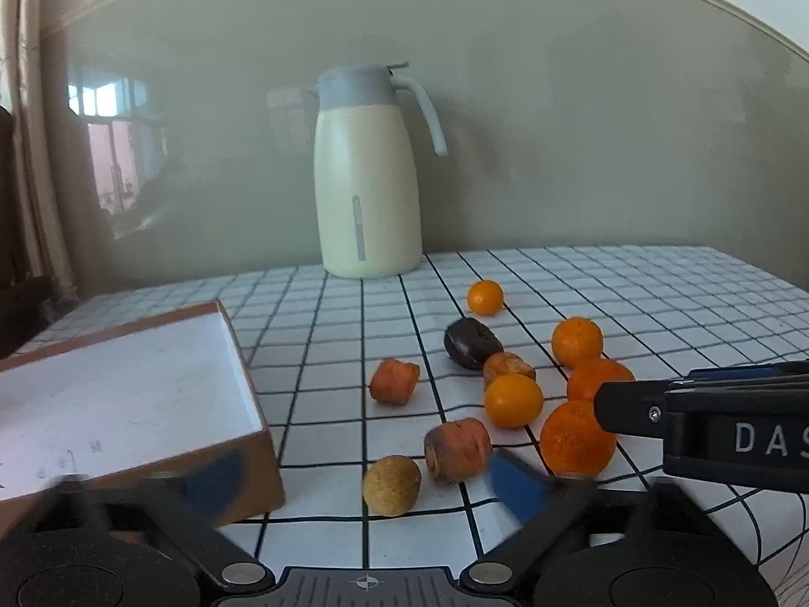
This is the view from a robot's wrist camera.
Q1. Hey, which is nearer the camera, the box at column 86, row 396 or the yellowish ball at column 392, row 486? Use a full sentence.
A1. Measured from the camera, the closer of the box at column 86, row 396 and the yellowish ball at column 392, row 486 is the yellowish ball.

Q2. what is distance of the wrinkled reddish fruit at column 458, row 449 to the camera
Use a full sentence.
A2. The camera is separated from the wrinkled reddish fruit at column 458, row 449 by 187 millimetres.

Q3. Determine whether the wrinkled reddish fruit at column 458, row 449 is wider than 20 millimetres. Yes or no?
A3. Yes

